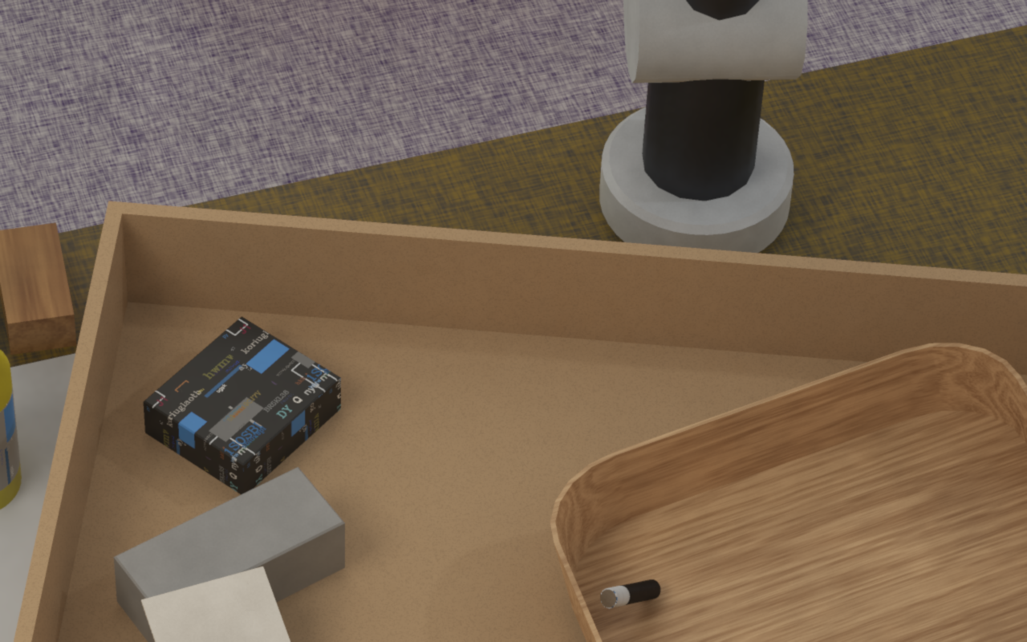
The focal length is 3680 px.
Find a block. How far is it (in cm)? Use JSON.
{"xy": [237, 543], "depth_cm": 192.1}
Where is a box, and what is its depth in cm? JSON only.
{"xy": [242, 405], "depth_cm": 200.1}
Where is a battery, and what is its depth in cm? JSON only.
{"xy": [630, 593], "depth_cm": 190.2}
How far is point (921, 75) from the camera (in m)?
2.24
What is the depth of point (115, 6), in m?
3.24
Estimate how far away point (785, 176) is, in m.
2.13
